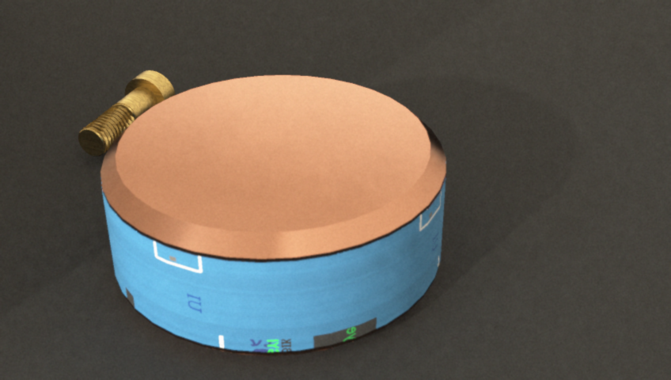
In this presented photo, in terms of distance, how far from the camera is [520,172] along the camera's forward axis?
0.29 m

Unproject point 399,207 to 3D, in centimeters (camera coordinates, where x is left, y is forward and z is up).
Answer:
(-1.4, 21.7, -0.4)

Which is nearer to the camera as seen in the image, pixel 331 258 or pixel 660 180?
pixel 331 258

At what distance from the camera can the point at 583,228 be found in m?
0.27

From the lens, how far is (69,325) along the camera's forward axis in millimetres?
235

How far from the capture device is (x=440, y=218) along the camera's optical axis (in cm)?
23.6

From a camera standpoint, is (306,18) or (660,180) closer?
(660,180)

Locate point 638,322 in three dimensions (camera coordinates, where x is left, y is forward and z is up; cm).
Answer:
(-7.4, 23.5, -3.2)

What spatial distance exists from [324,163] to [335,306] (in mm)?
36

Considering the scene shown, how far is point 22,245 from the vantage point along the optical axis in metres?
0.26

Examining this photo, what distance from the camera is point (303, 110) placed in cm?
25.4

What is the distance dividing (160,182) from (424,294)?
0.07 m

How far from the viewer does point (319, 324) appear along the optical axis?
0.22 metres

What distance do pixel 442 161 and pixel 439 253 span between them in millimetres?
24

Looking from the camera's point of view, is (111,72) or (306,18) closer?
(111,72)

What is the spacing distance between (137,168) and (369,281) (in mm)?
61

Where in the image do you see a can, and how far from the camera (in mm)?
(274,214), 213 mm

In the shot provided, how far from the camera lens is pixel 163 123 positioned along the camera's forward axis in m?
0.25
